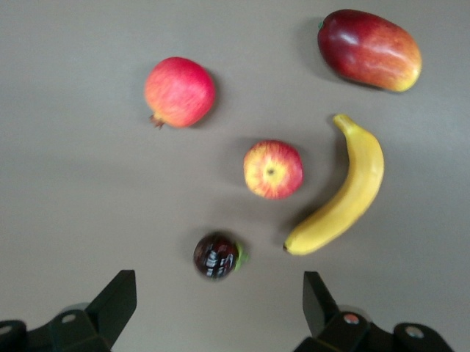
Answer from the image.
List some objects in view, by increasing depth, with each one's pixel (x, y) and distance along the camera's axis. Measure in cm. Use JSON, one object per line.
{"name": "red yellow apple", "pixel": [360, 46], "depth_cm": 29.3}
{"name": "red yellow apple", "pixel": [178, 91], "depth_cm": 30.0}
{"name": "red yellow apple", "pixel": [273, 169], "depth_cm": 31.9}
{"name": "yellow banana", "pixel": [360, 187], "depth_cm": 34.2}

